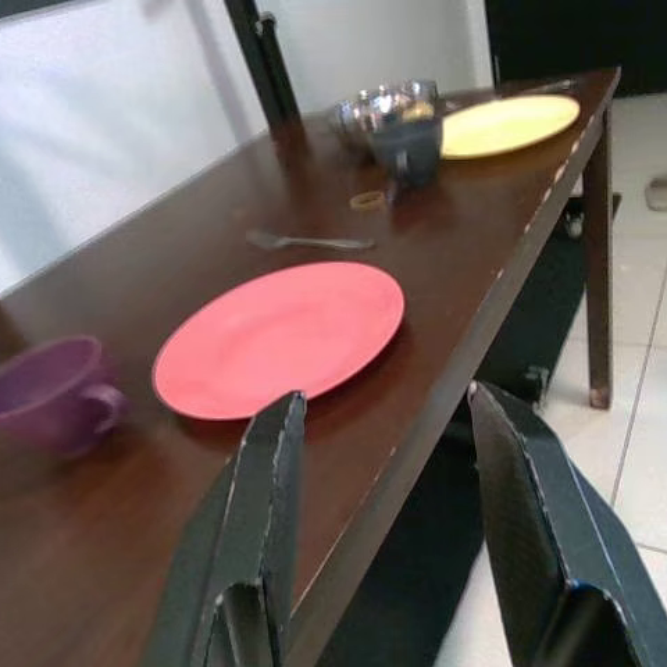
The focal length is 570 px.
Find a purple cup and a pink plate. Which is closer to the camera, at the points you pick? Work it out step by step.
Purple cup: at (52, 396), depth ≈ 36.3 cm
Pink plate: at (299, 327), depth ≈ 47.1 cm
Compare the depths: 36.3 < 47.1
Closer: purple cup
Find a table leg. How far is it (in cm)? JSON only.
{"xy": [595, 179], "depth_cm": 90.5}
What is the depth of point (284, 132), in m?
1.079
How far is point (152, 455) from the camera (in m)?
0.379
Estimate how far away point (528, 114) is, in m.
0.748
